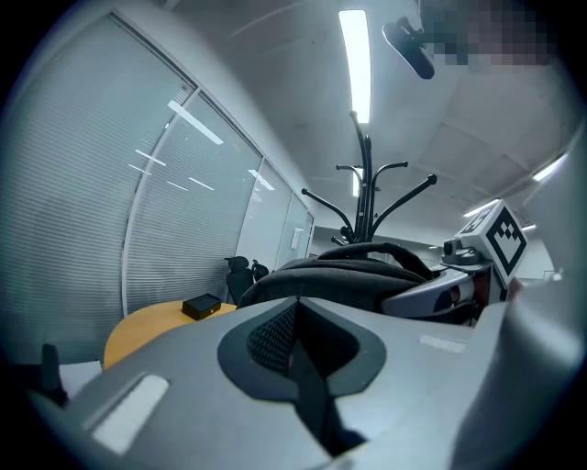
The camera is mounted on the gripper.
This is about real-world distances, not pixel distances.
The distance of the spot at x=224, y=274 from the spot at x=296, y=249 is about 211 cm.
The vector from the spot at x=204, y=180 to the spot at x=325, y=142 has a length of 239 cm.
The camera sees the spot at x=325, y=142 at a depth of 245 cm.
The image puts the spot at x=416, y=242 at a depth of 349 cm.
In this image, the depth of the spot at x=296, y=249 is roughly 333 cm.
